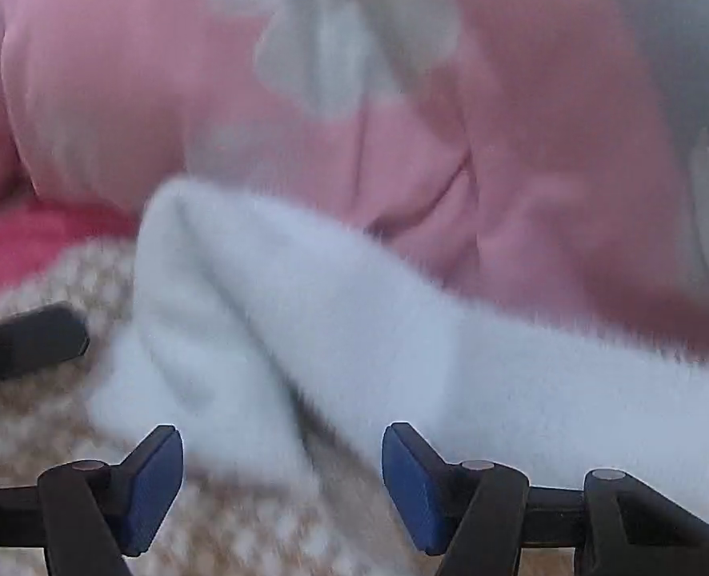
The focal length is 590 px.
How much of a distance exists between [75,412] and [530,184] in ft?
0.554

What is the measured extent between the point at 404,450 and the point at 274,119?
0.364ft

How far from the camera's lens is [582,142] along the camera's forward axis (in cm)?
13.1

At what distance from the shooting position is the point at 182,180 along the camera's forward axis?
0.197 metres

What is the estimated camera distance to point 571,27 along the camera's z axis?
12.1cm

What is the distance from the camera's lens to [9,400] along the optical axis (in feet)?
0.665

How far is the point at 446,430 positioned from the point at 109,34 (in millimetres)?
162

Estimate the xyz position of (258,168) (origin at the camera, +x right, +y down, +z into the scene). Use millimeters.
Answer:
(-30, -38, 187)

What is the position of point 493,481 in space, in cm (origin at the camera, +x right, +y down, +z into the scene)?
(2.3, 3.1, 9.2)

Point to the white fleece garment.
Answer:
(370,309)

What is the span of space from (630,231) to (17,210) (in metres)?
0.329

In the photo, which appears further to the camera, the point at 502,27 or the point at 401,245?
the point at 401,245

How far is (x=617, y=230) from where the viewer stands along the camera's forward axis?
0.136m

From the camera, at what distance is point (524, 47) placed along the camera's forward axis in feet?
0.430

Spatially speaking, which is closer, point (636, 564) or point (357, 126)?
point (636, 564)

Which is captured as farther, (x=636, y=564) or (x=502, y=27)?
(x=502, y=27)

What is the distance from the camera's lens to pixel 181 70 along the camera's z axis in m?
0.178

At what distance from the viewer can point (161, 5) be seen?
170 mm
